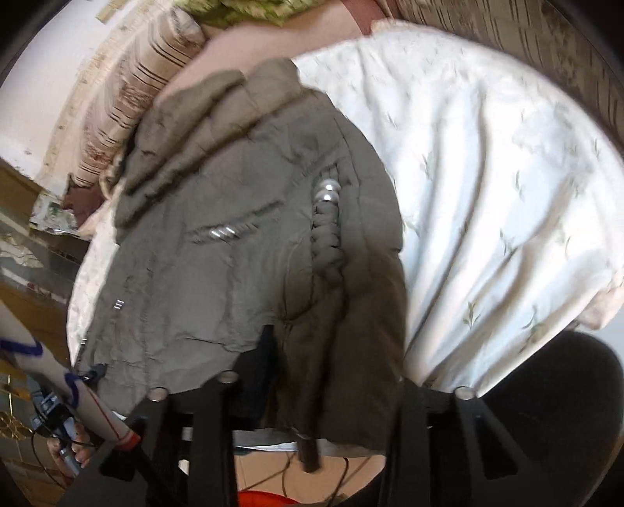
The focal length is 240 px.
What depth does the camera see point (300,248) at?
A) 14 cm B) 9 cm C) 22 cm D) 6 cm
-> A)
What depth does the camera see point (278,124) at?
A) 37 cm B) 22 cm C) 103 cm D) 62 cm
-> B)
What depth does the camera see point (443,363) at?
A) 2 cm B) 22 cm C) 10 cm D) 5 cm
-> C)
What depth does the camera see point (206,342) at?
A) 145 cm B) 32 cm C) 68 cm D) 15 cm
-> D)
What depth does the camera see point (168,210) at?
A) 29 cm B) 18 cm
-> A)
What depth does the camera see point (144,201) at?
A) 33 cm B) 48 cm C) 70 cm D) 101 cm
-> A)
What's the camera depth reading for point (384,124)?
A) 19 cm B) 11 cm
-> A)
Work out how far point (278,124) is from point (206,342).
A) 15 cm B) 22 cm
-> B)
